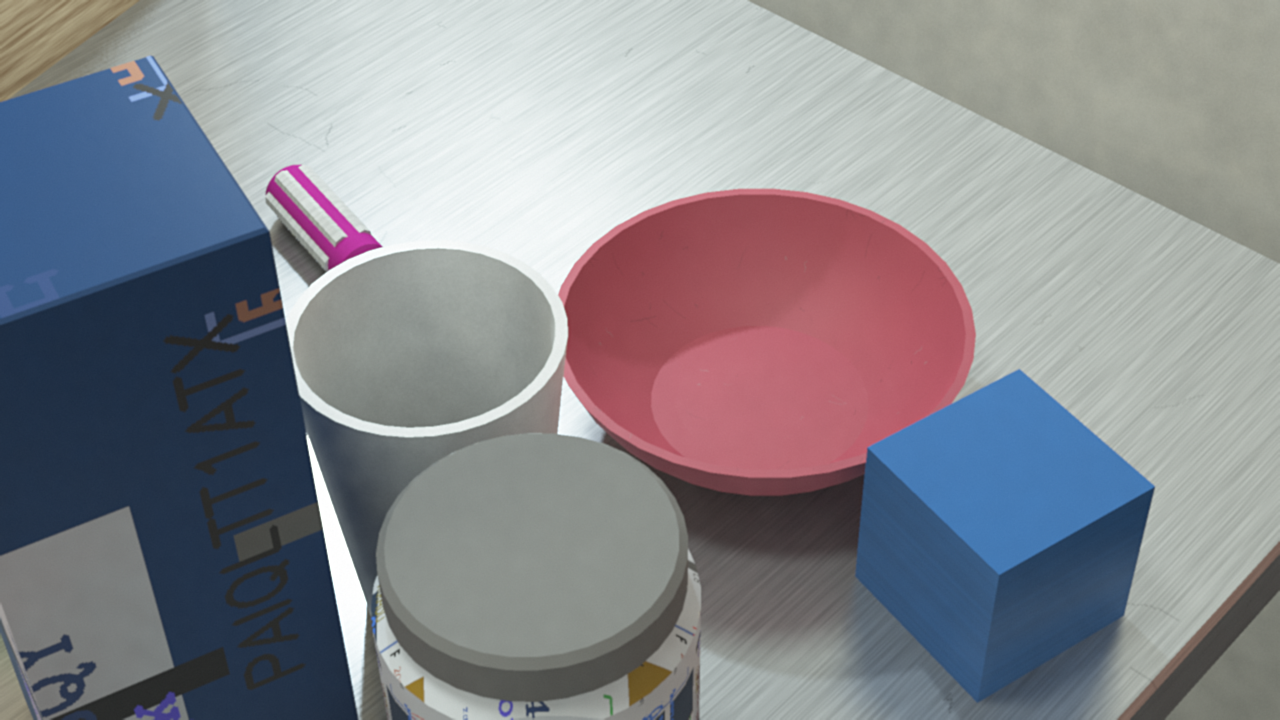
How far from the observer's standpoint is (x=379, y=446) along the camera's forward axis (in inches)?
19.32

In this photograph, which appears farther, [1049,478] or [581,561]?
[1049,478]

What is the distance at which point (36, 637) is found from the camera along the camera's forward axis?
442mm

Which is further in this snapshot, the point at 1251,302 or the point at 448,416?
the point at 1251,302

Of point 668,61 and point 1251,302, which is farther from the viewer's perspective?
point 668,61

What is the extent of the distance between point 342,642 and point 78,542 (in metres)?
0.085

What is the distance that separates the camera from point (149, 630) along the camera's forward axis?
0.458 metres

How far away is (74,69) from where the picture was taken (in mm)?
765

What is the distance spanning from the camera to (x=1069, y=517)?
1.727ft

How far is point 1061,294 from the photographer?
668 millimetres

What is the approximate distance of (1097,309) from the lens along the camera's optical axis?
0.662m

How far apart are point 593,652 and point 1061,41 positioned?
49.8cm

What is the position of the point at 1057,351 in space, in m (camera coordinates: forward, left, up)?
(0.648, -0.133, 0.003)

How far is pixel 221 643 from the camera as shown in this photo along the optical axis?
18.64 inches

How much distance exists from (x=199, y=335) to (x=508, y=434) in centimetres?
10.6

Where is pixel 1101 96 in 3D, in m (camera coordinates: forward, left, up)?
(0.850, -0.193, 0.110)

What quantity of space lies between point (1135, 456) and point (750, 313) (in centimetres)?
12.9

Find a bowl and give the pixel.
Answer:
[762,337]
